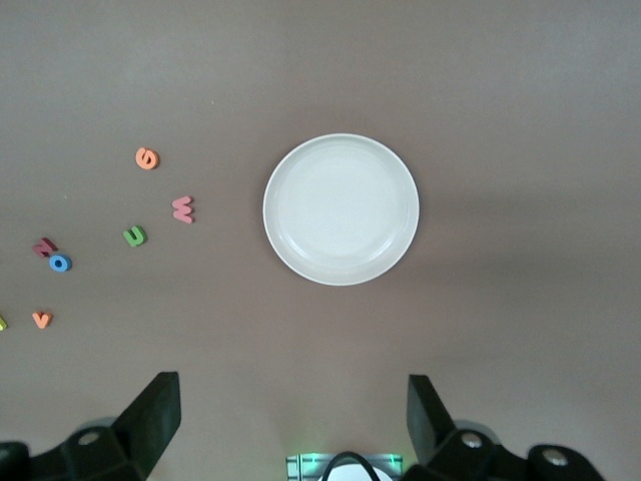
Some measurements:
> Give me the depth of point (x=488, y=462).
(a) 9.7 centimeters
(b) 4.6 centimeters
(c) 2.2 centimeters
a
> From the viewpoint of this shot, is point (x=93, y=90) under 100 centimeters away?
(a) Yes
(b) No
a
> In this picture, how far from the camera is point (x=267, y=131)?
(a) 48.8 centimeters
(b) 75.4 centimeters
a
> Camera-wise, point (x=615, y=427) or point (x=346, y=44), which is closer?
(a) point (x=346, y=44)
(b) point (x=615, y=427)
a
